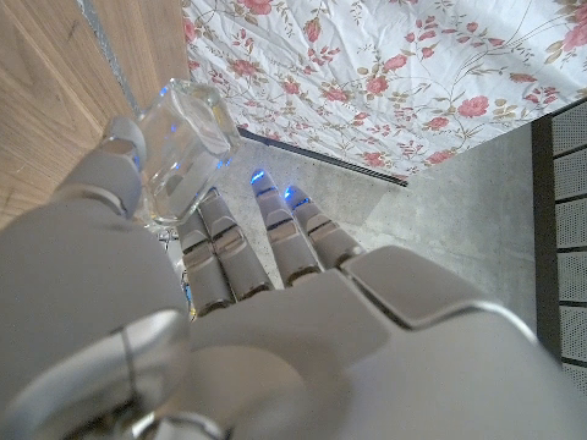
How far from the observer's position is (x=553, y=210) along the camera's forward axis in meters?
1.319

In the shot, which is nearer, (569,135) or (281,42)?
(281,42)

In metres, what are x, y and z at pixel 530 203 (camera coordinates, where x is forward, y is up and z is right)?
(1.387, 0.065, 1.025)

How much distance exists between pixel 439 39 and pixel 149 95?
533mm

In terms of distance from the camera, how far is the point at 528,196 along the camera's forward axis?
1.393 meters

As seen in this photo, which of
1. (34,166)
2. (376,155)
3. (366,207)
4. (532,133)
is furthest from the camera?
(532,133)

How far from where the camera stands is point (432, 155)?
0.939 metres

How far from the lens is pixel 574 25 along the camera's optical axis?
505mm

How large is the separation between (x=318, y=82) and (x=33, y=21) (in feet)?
1.914

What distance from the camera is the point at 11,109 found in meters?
0.180

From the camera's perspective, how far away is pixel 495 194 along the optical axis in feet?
4.405

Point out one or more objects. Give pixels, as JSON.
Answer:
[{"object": "salt shaker", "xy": [182, 146]}]

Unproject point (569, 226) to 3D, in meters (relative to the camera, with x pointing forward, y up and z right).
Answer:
(1.264, -0.027, 1.070)

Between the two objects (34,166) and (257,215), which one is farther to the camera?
(257,215)

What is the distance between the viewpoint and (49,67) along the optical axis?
21.1 centimetres

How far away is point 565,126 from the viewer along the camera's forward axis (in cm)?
135.0

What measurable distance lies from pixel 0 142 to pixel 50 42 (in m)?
0.092

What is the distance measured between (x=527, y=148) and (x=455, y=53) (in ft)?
3.734
